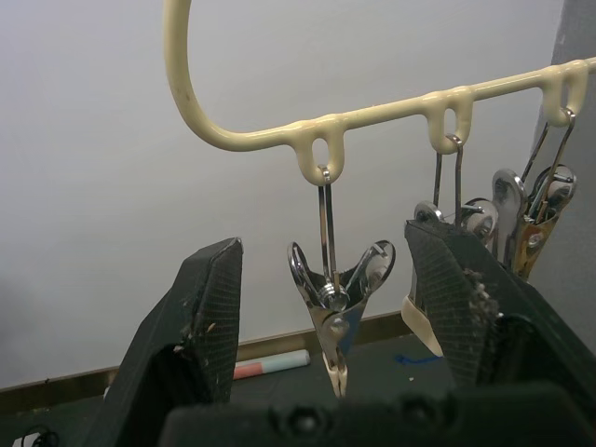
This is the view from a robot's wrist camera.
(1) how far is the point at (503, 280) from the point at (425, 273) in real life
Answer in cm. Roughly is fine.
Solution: 3
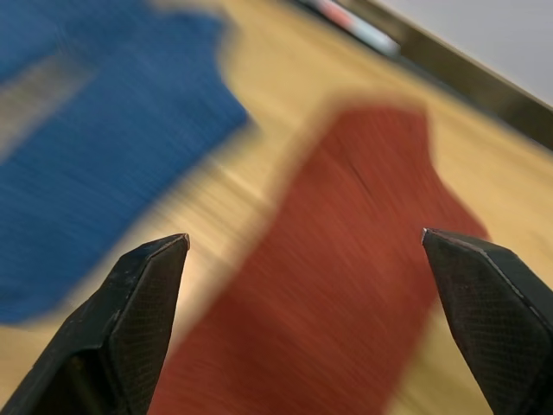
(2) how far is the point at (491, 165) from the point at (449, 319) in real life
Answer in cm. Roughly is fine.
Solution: 17
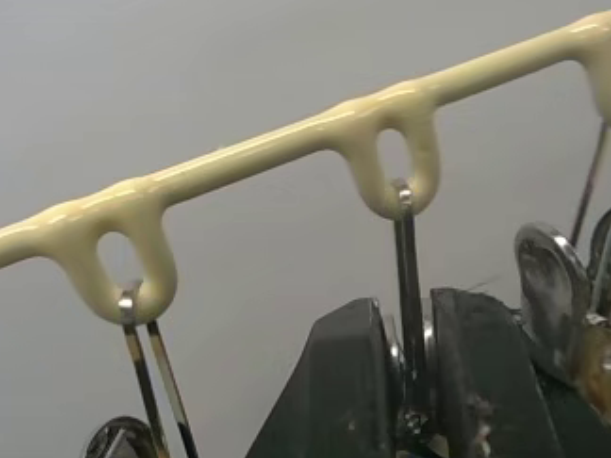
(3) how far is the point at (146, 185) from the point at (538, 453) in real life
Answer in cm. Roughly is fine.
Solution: 7
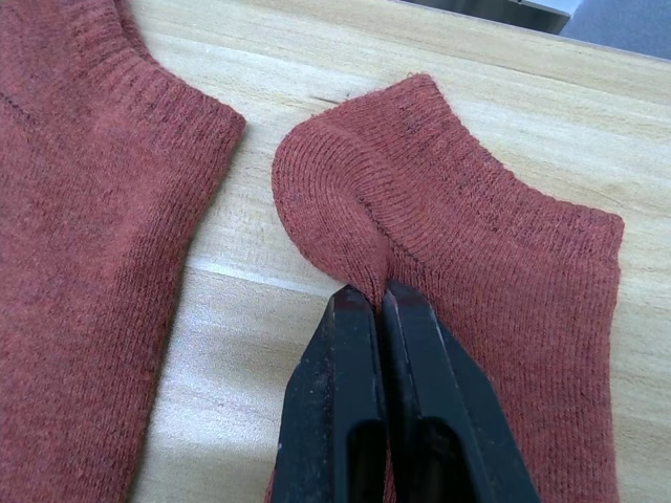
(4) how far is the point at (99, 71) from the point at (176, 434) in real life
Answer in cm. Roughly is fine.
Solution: 10
